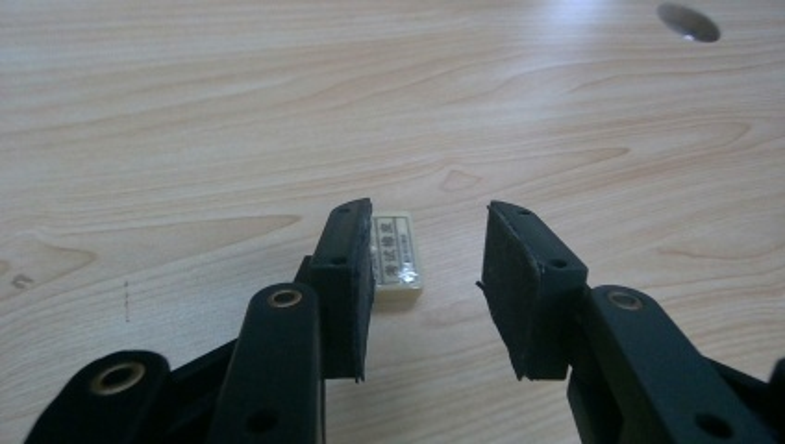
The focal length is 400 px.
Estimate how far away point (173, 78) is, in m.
0.193
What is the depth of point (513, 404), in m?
0.137
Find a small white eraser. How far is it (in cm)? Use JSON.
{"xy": [393, 246], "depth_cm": 14.7}
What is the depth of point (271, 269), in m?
0.149
